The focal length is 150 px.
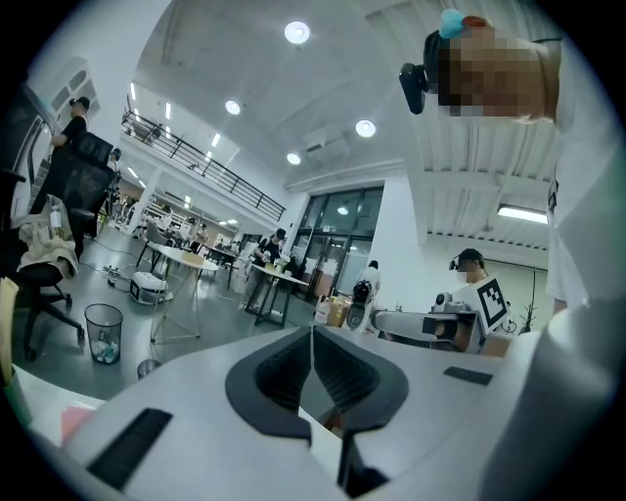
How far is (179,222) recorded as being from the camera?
499.3 centimetres

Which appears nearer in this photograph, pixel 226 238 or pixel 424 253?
pixel 424 253

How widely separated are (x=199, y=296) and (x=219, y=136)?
21.580ft

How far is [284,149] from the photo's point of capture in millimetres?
5417

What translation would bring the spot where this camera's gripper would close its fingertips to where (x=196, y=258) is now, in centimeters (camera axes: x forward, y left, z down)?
(89.3, 95.0, -0.3)

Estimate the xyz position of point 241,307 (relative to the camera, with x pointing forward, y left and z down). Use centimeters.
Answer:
(247.2, 133.6, 102.1)

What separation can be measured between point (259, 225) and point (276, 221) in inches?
31.92

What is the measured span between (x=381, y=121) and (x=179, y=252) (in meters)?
5.442

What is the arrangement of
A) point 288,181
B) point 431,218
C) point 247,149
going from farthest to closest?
point 288,181 > point 247,149 > point 431,218

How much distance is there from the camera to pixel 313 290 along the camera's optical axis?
5412 mm

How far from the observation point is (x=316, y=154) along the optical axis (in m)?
5.182

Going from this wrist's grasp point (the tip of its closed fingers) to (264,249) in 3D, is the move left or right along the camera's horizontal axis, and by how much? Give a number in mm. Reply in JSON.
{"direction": "left", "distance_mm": 902}

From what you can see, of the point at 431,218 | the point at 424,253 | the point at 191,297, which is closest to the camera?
the point at 191,297

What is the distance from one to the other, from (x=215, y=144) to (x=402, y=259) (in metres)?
8.521

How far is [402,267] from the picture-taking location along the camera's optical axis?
11.400 ft

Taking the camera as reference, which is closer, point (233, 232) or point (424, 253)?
point (424, 253)

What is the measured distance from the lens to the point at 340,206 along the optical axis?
6.004 m

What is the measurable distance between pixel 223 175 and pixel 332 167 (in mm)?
4717

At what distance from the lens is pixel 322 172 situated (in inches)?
242.36

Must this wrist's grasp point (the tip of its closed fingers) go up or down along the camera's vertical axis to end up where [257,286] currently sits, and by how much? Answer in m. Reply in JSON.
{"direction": "down", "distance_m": 0.545}

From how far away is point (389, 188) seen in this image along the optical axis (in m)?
4.340

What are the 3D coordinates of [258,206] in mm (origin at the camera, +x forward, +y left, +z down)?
(6434, 2538, -2111)

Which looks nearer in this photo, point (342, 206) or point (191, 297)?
point (191, 297)

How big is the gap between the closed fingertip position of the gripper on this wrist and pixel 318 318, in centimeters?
375.2

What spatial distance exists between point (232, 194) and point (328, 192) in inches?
162.70

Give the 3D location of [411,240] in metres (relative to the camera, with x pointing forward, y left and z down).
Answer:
(3.528, -2.613, -0.330)

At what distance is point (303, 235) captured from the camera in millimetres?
6603
